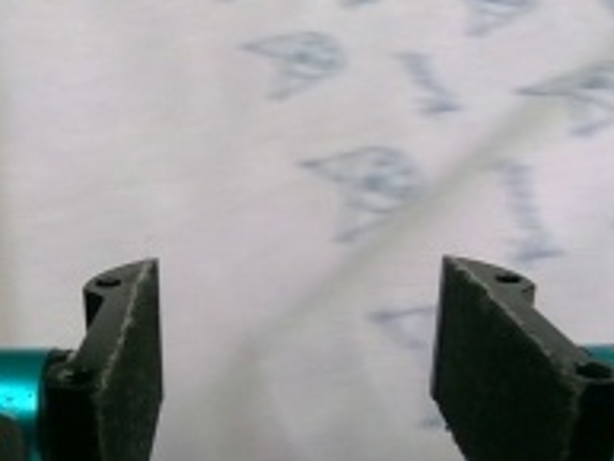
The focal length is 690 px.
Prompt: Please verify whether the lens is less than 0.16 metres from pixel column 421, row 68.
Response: No.

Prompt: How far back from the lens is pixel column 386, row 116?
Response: ~0.198 metres.

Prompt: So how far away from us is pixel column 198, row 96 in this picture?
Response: ~0.208 metres.

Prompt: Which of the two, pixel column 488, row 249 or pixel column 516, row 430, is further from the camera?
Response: Pixel column 488, row 249.

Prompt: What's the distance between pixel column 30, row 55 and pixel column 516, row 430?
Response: ~0.203 metres.

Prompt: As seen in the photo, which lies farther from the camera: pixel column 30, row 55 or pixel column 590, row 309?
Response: Pixel column 30, row 55.

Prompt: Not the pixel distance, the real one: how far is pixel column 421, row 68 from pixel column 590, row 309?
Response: ~0.088 metres.

